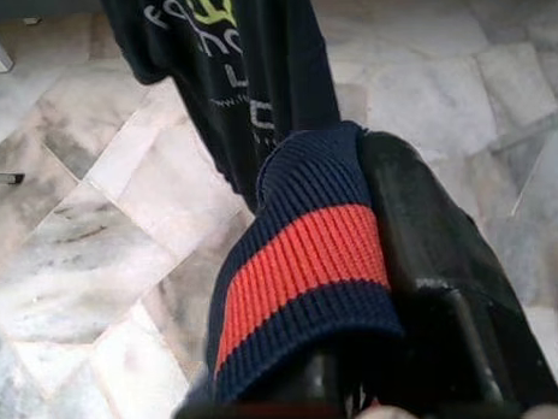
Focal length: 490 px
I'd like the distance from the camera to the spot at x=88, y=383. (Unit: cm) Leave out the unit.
85.3
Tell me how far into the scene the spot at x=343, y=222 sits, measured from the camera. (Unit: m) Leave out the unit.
0.063
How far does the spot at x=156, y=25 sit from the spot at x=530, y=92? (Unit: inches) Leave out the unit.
34.4
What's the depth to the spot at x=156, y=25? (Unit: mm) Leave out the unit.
485
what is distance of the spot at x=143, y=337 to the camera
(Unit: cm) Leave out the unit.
87.9
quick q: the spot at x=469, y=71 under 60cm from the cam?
no
